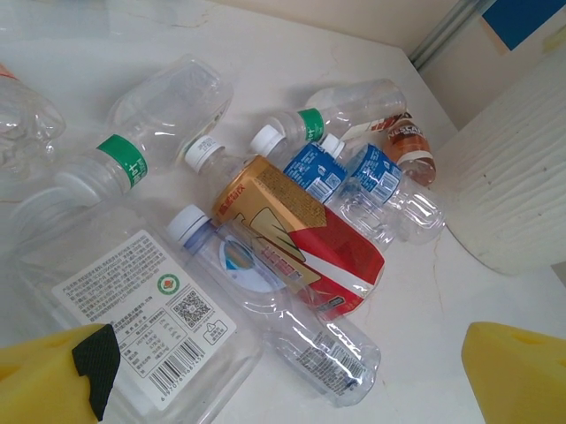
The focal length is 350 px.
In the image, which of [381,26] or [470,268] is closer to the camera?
[470,268]

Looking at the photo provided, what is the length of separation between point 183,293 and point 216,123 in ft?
0.58

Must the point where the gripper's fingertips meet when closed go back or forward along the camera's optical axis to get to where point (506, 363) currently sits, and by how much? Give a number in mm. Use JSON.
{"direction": "back", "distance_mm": 17}

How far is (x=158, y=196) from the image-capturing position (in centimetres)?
28.8

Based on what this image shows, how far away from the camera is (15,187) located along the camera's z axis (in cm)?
23.8

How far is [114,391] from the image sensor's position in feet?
0.56

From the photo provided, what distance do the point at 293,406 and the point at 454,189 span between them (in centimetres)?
32.8

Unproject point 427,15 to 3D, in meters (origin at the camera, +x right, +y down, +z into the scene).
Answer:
(0.280, -0.381, 0.668)

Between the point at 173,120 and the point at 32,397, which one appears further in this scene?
the point at 173,120

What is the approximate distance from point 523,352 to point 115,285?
0.19 metres

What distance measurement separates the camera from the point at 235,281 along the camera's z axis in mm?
281

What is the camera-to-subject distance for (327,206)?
312mm

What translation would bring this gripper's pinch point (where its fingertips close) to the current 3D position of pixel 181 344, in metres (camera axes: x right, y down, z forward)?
(-0.058, 0.039, 0.099)

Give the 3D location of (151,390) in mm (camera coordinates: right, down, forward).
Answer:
(-67, 91, 175)

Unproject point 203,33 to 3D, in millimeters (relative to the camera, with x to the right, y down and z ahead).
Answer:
(-98, -220, 426)

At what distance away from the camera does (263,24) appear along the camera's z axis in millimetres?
503

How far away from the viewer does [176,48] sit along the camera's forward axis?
0.39 meters

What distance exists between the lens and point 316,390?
0.838ft

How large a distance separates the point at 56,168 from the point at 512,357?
0.961 feet

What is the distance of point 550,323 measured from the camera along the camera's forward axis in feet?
1.56

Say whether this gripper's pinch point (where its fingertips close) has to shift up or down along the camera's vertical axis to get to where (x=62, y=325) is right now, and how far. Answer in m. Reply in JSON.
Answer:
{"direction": "down", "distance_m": 0.022}

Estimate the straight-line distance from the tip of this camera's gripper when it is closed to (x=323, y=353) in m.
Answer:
0.15

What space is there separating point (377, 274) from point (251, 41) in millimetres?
359

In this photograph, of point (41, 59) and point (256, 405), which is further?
point (41, 59)

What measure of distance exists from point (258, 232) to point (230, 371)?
101 mm

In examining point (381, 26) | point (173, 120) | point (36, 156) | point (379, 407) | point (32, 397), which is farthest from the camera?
point (381, 26)

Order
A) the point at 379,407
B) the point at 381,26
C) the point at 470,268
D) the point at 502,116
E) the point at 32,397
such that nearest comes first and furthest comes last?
the point at 32,397 < the point at 379,407 < the point at 502,116 < the point at 470,268 < the point at 381,26
